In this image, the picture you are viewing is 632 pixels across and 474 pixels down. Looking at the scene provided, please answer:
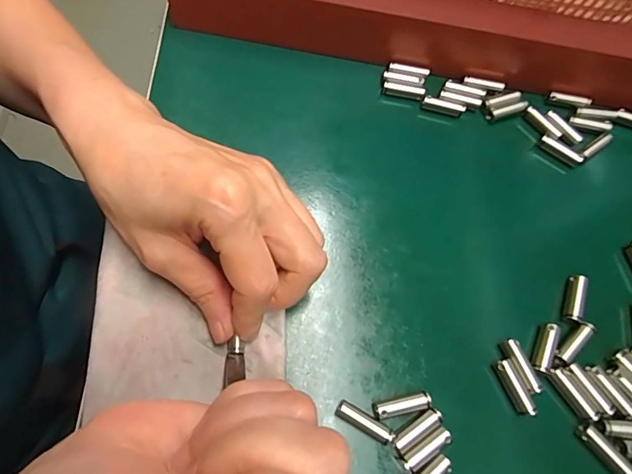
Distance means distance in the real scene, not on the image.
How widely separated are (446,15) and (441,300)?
1.384 feet

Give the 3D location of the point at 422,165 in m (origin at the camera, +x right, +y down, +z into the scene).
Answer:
(0.128, -0.087, 0.519)

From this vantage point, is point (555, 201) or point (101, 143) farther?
point (555, 201)

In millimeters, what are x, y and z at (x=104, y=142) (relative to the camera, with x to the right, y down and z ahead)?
(-87, -39, 165)

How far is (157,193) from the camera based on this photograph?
0.511 feet

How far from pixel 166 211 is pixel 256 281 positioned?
0.143 ft

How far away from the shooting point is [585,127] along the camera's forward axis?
0.872 ft

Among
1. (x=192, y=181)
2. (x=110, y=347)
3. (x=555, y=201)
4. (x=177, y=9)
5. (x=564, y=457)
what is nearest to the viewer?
(x=192, y=181)

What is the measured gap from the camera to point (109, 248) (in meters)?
0.194

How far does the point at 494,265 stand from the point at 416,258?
9.5 centimetres

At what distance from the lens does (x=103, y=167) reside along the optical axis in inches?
6.46

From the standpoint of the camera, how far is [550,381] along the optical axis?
0.670 ft

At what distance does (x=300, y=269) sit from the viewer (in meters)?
0.174

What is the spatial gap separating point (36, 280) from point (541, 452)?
590 millimetres

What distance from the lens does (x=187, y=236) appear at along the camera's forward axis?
17.2cm

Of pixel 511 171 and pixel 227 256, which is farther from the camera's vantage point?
pixel 511 171

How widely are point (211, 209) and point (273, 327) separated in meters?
0.074

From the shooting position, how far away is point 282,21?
0.809 ft

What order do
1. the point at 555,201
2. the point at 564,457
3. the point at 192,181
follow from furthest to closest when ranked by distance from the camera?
the point at 564,457
the point at 555,201
the point at 192,181

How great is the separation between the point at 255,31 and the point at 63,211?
206 mm

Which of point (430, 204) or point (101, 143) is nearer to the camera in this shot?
point (101, 143)

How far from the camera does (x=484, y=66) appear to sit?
27.3cm

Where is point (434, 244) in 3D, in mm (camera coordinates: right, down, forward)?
(155, 9, 566)
